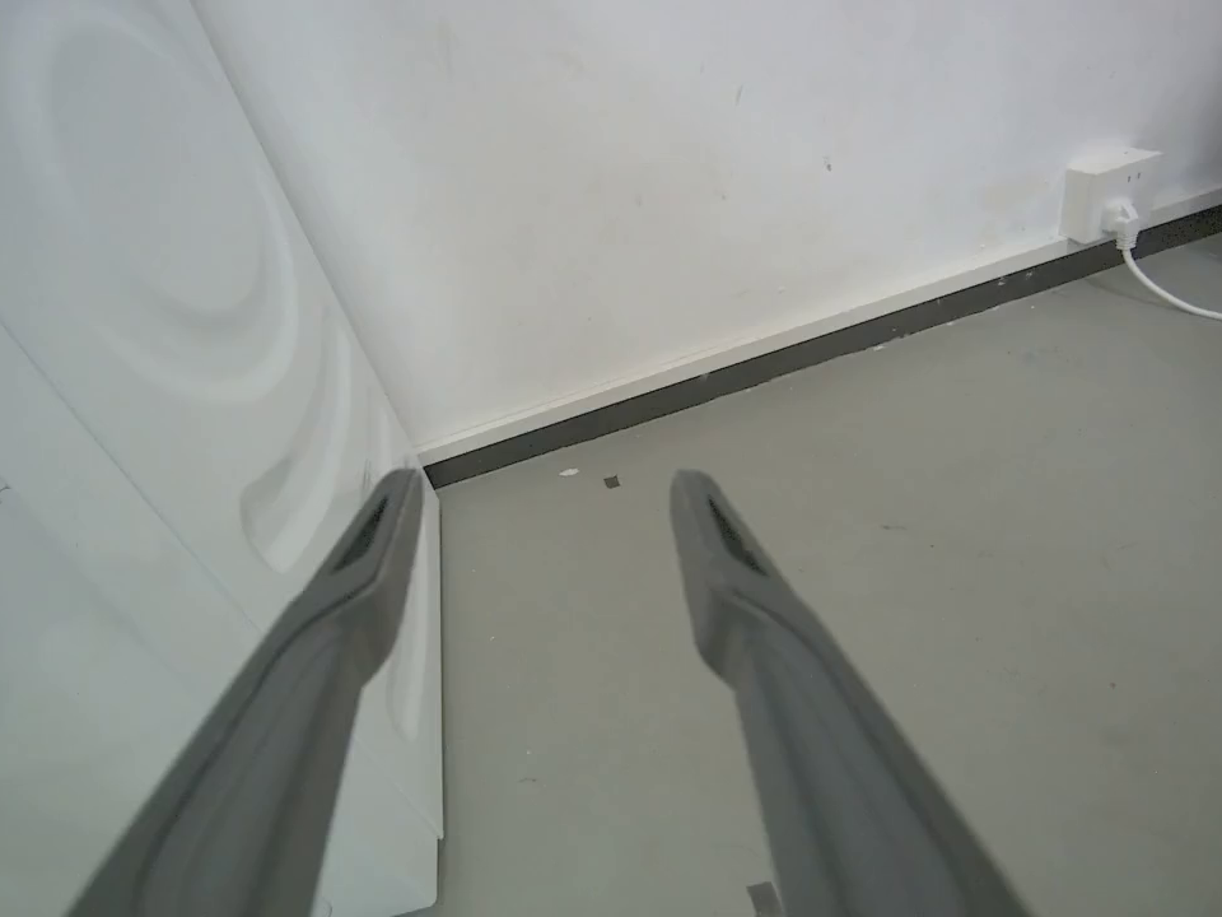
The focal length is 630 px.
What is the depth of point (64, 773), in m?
0.290
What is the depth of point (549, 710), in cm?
55.6
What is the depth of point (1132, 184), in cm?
70.8
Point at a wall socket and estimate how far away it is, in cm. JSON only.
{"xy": [1111, 176], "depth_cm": 70.4}
